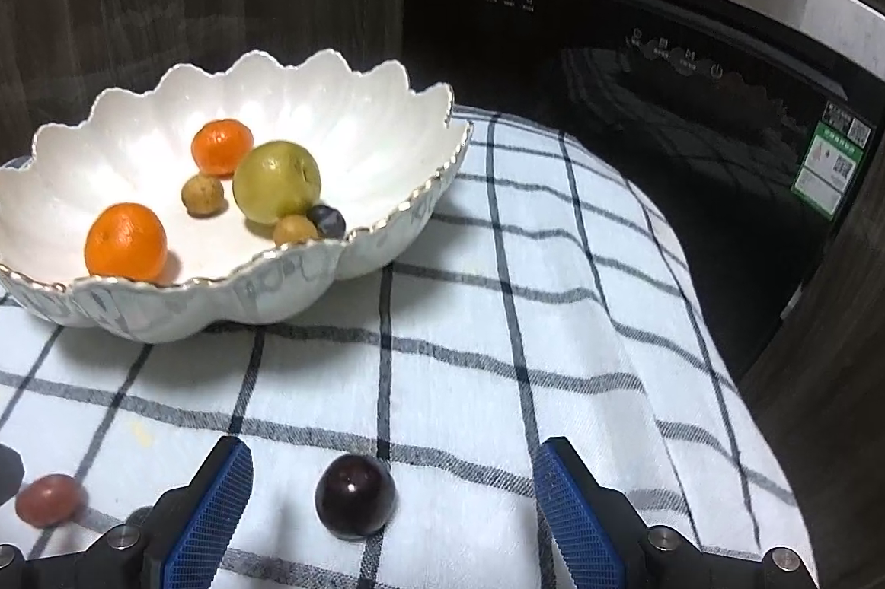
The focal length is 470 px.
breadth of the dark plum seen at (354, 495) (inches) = 1.0
